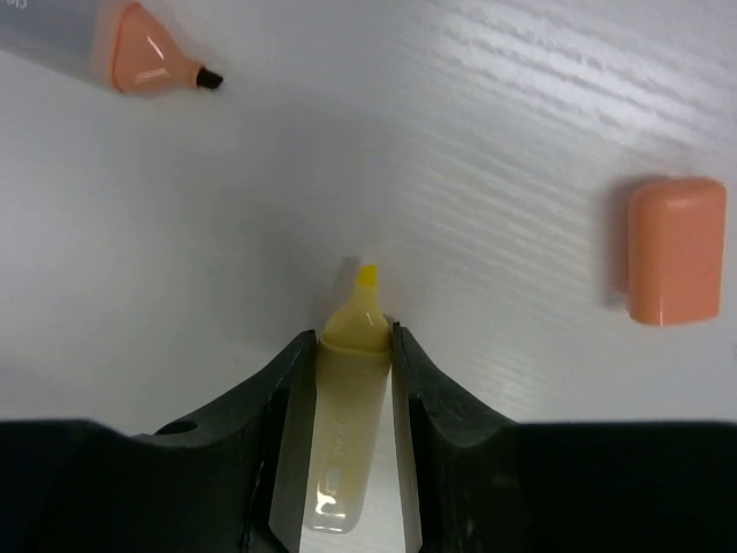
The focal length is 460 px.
* **distant one of the spot at 348,413, the spot at 221,22:** spot at 348,413
* **closer one (the spot at 674,271, the spot at 281,319):** spot at 674,271
* **real distance the spot at 351,395 to the spot at 674,271 (cm):** 10.0
* **depth to the spot at 351,395 (cm):** 14.5
* **distance camera to the spot at 545,298 (cm):** 14.7
* **range to the spot at 71,101 (cm):** 13.1
